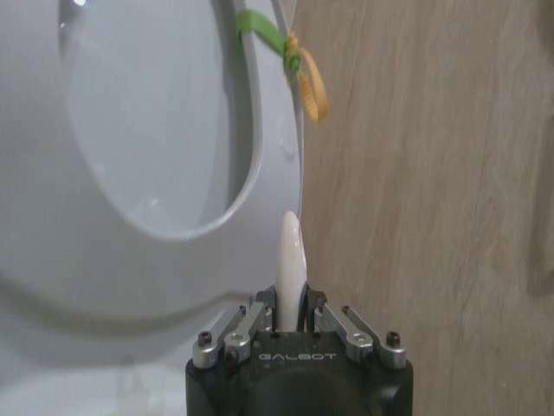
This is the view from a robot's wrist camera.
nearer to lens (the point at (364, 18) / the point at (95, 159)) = The point at (95, 159).
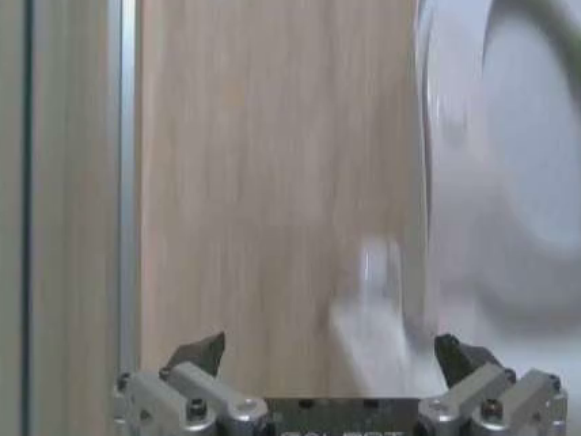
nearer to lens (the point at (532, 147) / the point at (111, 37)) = The point at (532, 147).
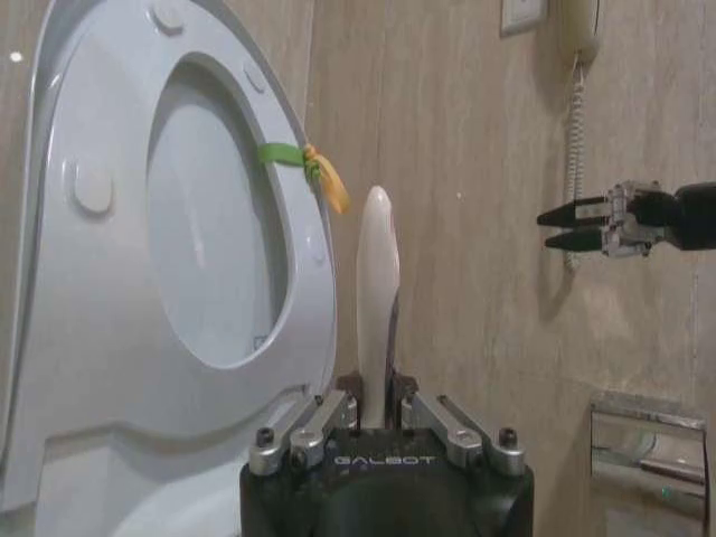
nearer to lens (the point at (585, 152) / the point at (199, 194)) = The point at (199, 194).
